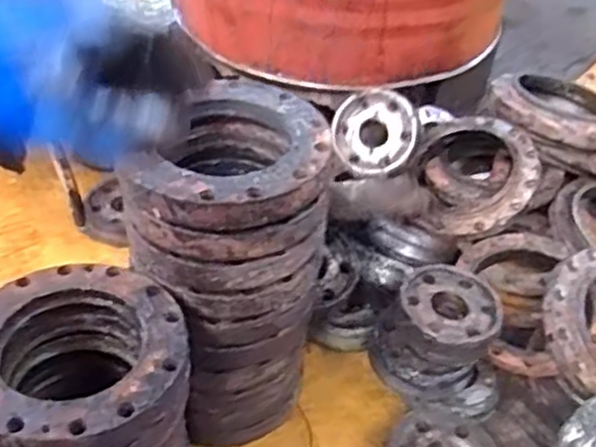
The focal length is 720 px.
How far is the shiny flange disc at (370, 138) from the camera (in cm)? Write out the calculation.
Edge pixels: (330, 130), (420, 130)
Real size ≈ 12.9 cm
Size in the image = 420 - 330 = 90 px
Depth = focal length * real size / size in the image = 720 * 12.9 / 90 = 103.2 cm
